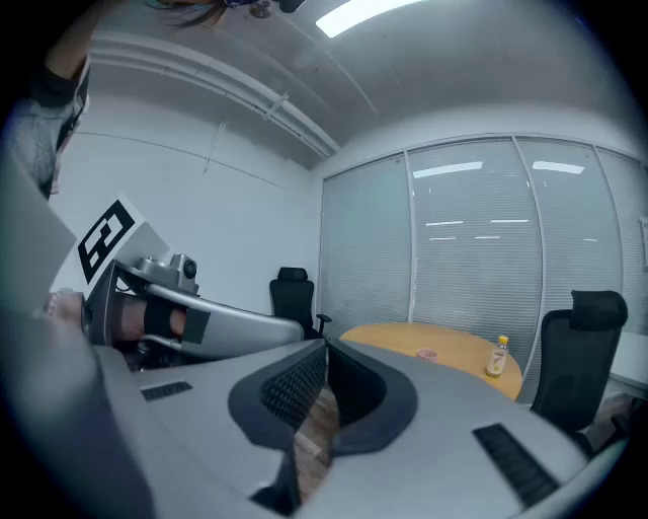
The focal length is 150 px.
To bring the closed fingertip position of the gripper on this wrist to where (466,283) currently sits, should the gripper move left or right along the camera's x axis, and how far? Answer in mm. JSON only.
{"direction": "right", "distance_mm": 1092}

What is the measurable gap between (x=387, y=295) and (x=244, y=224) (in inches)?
61.63

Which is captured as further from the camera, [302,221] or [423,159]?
[302,221]

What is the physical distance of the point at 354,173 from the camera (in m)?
1.624

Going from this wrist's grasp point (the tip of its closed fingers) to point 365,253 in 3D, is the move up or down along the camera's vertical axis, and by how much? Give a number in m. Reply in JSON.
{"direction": "up", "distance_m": 0.142}

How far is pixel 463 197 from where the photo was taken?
951 mm

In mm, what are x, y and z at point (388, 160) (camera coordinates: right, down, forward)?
(656, -1076, 1373)

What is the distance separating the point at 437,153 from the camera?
1.058 m

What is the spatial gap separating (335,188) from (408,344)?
1771 millimetres

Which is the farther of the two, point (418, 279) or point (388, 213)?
point (388, 213)

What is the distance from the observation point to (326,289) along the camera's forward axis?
5.883 ft

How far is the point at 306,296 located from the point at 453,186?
1846 mm

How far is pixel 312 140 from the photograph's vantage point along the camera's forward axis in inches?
62.91

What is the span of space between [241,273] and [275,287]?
403 mm

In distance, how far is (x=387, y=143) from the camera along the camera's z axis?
136.8cm

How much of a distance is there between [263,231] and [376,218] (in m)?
1.194

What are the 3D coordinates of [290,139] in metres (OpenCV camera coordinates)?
(-0.498, -1.712, 1.757)

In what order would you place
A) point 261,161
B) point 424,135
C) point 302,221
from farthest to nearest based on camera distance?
point 302,221 → point 261,161 → point 424,135

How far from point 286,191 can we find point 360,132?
122.9 centimetres

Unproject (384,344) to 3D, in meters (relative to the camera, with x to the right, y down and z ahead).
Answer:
(0.330, 0.462, 0.780)

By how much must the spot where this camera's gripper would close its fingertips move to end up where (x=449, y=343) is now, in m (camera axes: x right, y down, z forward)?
(0.739, 0.425, 0.596)

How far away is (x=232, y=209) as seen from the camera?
1332 mm

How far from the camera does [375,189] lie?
4.806 ft

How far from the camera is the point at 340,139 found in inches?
69.51

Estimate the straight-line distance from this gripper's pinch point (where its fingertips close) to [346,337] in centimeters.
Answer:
89.0

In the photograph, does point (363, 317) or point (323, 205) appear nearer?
point (363, 317)

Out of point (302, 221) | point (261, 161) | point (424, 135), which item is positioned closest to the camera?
point (424, 135)
